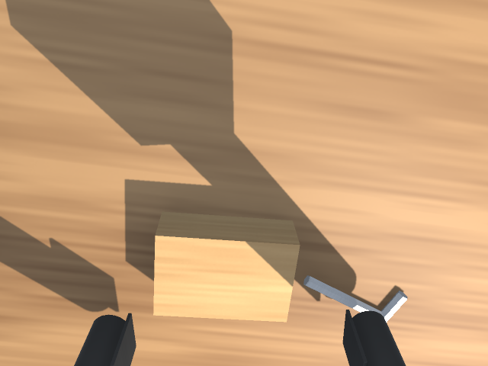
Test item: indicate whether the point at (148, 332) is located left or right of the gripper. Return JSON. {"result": "left"}
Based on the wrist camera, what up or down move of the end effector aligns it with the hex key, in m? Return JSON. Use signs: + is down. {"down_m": -0.003}
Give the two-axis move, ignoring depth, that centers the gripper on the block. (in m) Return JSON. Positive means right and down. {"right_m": -0.004, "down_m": -0.028}
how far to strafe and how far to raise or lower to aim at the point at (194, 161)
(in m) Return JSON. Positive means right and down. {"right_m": -0.014, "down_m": -0.057}
